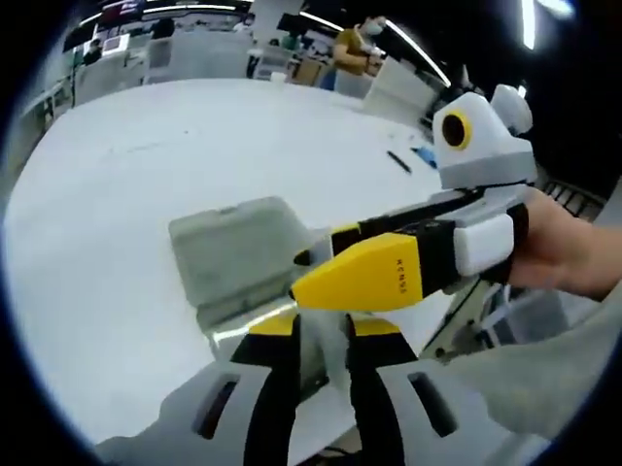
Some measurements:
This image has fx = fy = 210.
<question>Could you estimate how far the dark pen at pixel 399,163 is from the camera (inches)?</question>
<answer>Around 26 in.</answer>
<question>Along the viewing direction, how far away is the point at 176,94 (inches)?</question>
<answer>Around 19 in.</answer>
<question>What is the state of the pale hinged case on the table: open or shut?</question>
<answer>Open</answer>
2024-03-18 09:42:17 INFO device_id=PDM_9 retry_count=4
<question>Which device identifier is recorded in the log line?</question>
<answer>PDM_9</answer>
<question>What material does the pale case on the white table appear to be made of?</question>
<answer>Plastic, it appears</answer>
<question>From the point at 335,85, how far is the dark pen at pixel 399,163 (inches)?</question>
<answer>Around 38 in.</answer>
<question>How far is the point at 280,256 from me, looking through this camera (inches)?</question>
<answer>Around 10 in.</answer>
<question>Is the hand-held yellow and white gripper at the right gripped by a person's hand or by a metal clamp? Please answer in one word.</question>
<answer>Hand</answer>
